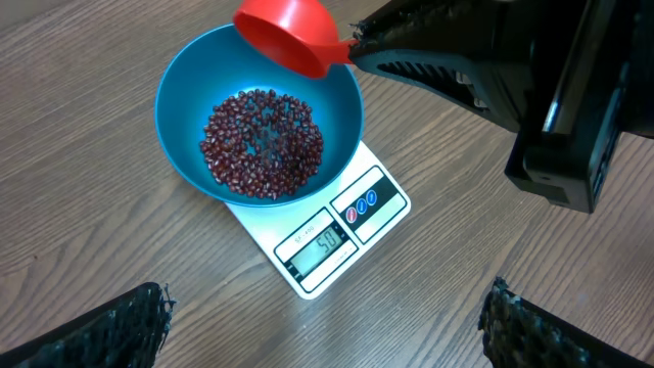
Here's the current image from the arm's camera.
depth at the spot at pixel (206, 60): 293 mm
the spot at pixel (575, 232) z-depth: 391 mm
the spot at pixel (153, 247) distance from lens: 323 mm
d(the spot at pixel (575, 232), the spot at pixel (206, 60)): 446 mm
